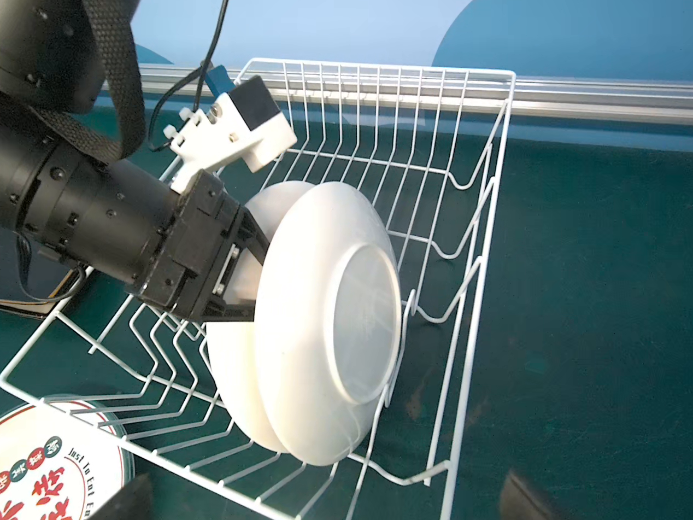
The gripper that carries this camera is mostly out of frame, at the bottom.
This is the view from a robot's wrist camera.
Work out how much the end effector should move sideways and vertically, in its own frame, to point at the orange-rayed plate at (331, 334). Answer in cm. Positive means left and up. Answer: [-1.0, -4.8]
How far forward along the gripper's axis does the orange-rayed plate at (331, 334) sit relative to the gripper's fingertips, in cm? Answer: 13.8
